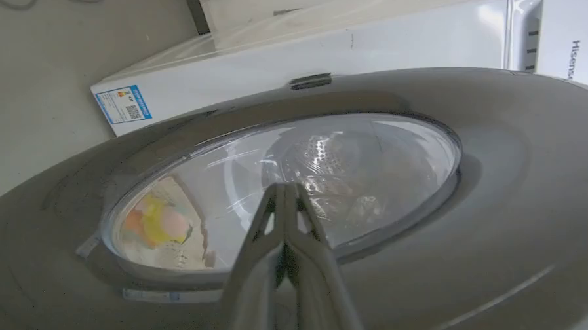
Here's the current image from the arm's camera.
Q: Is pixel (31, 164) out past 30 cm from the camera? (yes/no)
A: yes
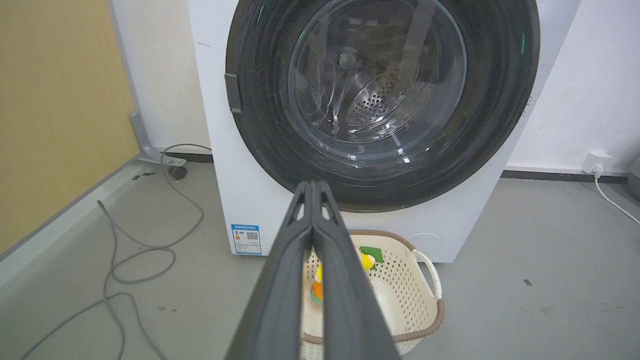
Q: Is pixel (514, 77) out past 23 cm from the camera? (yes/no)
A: yes
